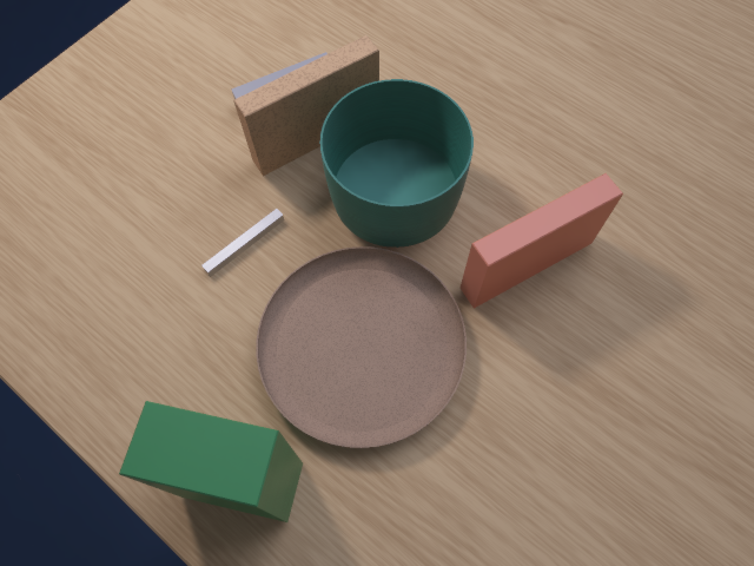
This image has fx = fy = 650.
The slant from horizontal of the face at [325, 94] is 90 deg.
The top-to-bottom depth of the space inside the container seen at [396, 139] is 2.8 in.
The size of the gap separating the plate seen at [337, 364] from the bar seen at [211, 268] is 2.0 in.
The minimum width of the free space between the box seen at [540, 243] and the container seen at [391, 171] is 1.8 in.
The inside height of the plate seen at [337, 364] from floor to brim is 0.5 in.
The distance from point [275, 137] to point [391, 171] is 4.1 in.
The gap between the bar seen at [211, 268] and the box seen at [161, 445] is 5.2 in.
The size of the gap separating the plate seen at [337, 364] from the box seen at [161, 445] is 0.7 in.
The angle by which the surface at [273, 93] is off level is 2 deg.
